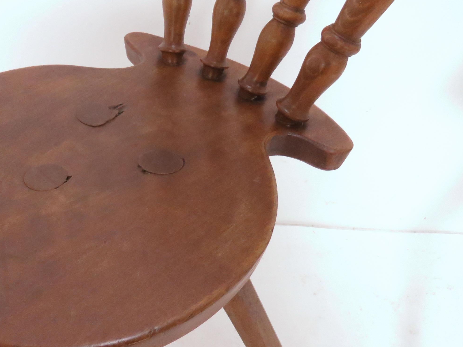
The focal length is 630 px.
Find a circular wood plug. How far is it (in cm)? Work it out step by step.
Pixel: (45, 177)
Endpoints: (24, 180), (68, 174)
Apparent size = sqrt((68 - 24)^2 + (180 - 174)^2) = 44 px
Actual size ≈ 3.2 cm
Depth = focal length * actual size / apparent size = 630 * 3.2 / 44 = 45.8 cm
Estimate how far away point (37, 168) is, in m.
0.46
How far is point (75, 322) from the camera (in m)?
0.36
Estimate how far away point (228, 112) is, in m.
0.52
